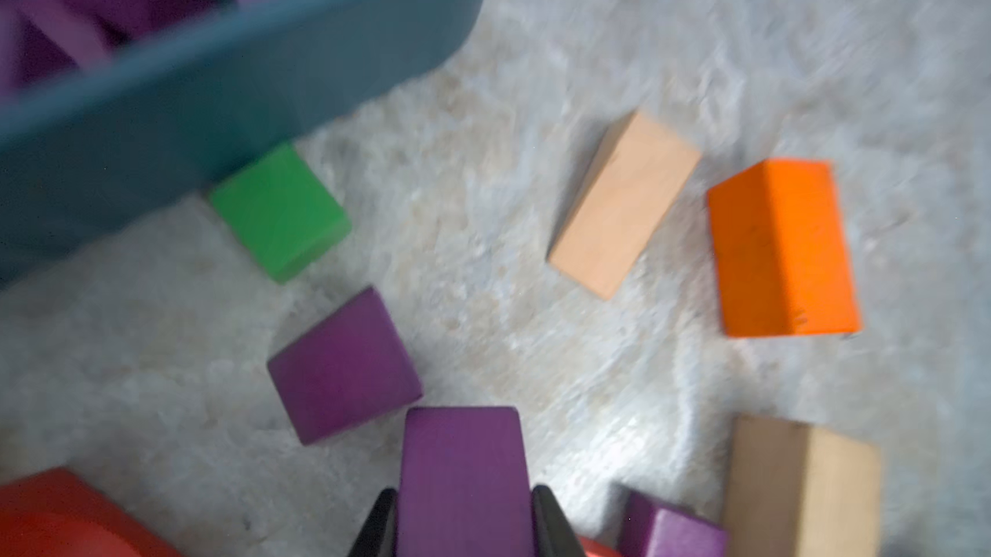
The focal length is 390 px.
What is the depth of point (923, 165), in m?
0.189
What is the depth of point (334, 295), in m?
0.132
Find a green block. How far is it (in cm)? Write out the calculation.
Location: (273, 202)
Edges: (241, 242), (319, 182)
Size in pixels = sqrt((319 - 241)^2 + (242 - 182)^2) = 98 px
Physical size: about 2.8 cm
Depth = focal length * physical size / size in pixels = 390 * 2.8 / 98 = 11.1 cm
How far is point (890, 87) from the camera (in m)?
0.192
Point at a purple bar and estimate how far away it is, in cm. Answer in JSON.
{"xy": [671, 545], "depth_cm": 12.4}
